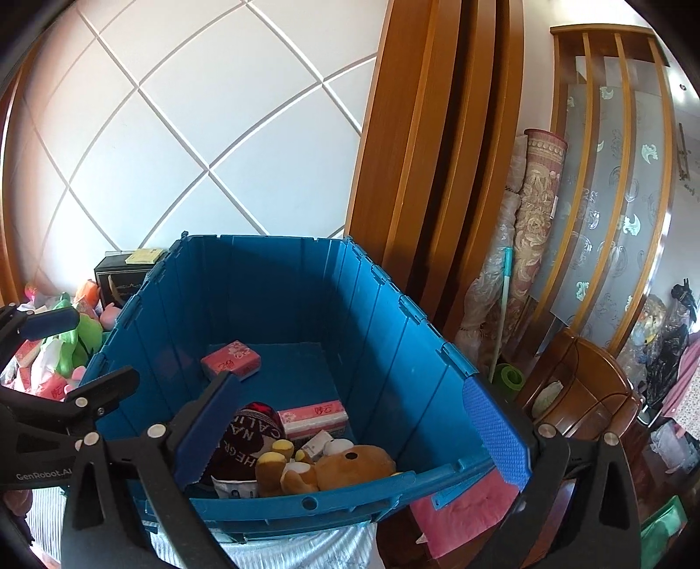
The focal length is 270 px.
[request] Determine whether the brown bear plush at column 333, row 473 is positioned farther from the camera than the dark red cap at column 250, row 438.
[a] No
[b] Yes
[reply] [a]
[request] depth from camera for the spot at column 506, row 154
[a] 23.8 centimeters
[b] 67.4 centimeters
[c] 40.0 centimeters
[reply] [b]
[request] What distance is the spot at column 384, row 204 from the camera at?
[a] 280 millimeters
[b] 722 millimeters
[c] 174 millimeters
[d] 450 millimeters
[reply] [b]
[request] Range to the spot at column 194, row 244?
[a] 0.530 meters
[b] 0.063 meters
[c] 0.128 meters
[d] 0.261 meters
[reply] [a]
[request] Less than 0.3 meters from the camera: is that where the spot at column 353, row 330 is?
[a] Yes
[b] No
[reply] [b]
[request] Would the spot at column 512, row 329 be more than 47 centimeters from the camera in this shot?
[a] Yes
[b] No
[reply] [a]
